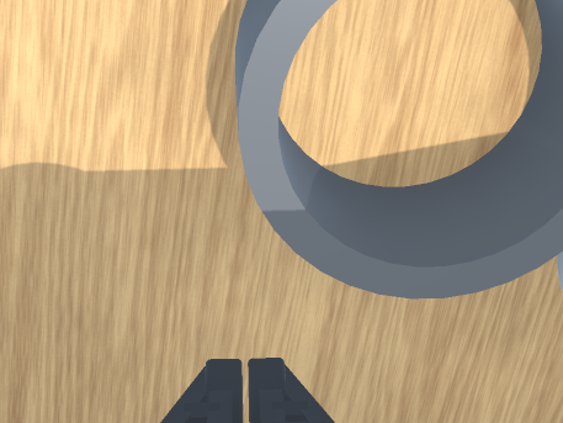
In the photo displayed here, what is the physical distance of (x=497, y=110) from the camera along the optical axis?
0.842 feet

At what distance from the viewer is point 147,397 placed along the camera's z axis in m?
0.293

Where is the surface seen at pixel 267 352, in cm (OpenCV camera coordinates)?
(-0.4, 4.5, 28.8)

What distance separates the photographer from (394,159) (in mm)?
261

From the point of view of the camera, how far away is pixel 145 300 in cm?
27.7

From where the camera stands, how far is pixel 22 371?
286 millimetres

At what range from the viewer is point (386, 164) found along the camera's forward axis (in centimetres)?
26.2

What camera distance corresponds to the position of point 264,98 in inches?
7.88

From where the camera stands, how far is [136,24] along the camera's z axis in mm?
239

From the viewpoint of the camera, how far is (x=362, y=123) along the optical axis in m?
0.256
